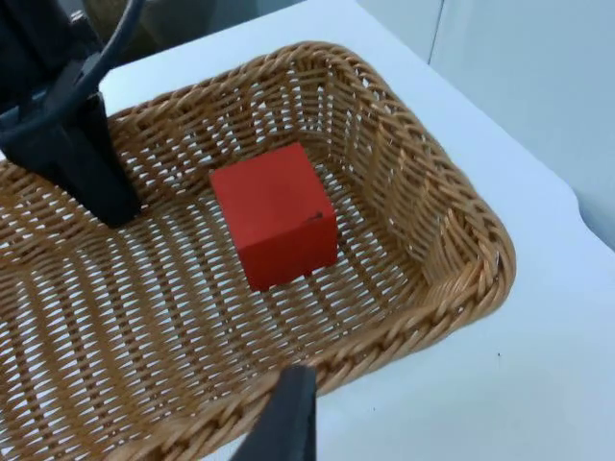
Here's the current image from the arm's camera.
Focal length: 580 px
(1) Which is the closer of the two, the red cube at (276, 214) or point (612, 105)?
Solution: red cube at (276, 214)
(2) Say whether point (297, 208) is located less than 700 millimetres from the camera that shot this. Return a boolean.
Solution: True
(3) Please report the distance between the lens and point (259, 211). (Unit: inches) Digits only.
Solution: 11.2
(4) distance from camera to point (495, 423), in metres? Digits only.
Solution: 0.533
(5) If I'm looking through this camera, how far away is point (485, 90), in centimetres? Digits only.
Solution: 74.2
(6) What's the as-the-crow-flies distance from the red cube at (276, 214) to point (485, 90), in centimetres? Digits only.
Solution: 54.8
